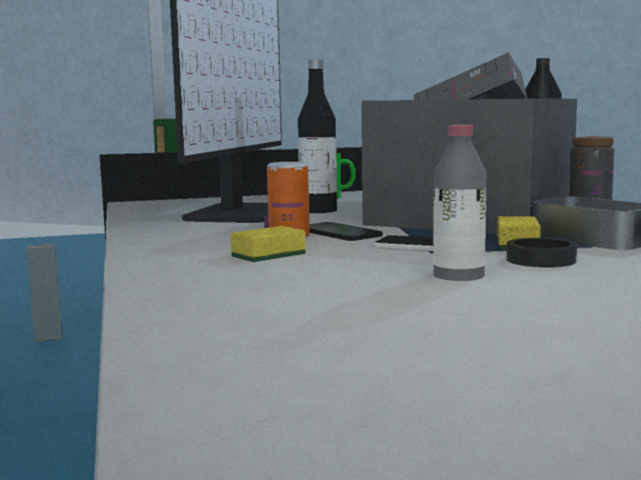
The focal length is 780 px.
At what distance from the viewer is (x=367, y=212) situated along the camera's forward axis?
54.69 inches

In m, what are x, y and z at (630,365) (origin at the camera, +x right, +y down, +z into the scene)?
(0.257, 0.104, 0.636)

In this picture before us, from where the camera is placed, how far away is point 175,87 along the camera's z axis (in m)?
1.274

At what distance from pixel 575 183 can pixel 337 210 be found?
48.2cm

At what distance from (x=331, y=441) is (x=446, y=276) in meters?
0.480

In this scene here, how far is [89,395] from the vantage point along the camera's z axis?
251.0cm

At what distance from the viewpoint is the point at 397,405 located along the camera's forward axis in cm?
56.6

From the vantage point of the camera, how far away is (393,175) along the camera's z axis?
1.354 meters

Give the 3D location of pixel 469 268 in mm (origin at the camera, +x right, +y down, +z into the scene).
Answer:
(183, 34, 950)

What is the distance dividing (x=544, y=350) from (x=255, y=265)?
49.0 cm

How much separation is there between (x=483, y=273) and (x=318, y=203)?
2.087ft

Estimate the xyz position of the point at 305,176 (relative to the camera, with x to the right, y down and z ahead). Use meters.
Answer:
(-0.023, -0.101, 1.253)

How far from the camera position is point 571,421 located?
52.8cm

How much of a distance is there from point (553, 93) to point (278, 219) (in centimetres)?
80.3

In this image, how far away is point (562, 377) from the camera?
0.612 meters

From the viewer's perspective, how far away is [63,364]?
2.822 m

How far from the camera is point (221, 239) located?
1281 mm
